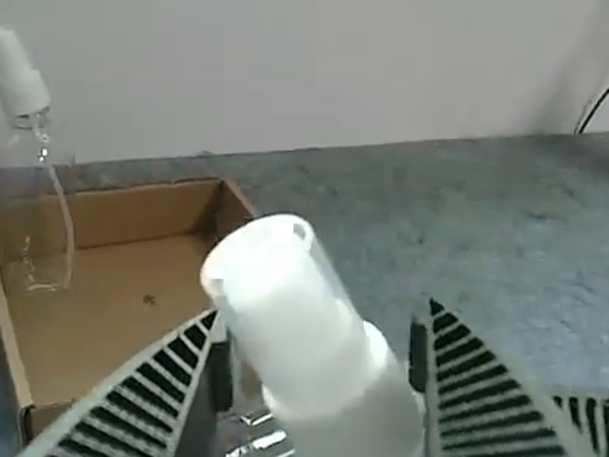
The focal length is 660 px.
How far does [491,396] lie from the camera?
0.322ft

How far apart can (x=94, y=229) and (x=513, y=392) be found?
31.2cm

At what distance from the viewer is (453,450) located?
8.9 centimetres

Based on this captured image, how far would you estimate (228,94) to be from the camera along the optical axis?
0.515 metres

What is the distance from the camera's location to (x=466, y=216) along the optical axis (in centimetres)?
47.6

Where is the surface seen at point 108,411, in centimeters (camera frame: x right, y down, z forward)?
(-2.9, 2.7, 9.7)

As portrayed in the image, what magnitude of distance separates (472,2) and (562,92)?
0.175m

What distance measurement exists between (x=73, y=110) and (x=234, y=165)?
0.122 meters

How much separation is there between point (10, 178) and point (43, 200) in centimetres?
2.0

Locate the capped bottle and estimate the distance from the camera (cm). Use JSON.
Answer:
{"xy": [29, 177], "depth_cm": 32.8}

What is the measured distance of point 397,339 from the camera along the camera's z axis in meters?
0.364

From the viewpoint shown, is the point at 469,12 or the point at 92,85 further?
the point at 469,12

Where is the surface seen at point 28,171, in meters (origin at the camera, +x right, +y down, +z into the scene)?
(-0.139, -0.029, 0.326)

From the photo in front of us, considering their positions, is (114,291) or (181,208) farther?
(181,208)

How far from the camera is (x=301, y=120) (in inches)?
22.06

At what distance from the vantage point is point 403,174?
511 millimetres

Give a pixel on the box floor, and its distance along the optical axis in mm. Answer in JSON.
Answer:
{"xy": [117, 294], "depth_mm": 348}

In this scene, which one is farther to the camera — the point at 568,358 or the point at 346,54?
the point at 346,54

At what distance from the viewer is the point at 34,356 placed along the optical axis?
0.306 metres
